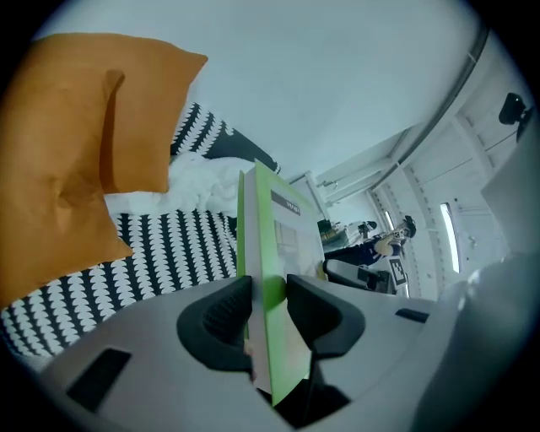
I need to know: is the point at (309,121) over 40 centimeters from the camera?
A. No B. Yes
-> B.
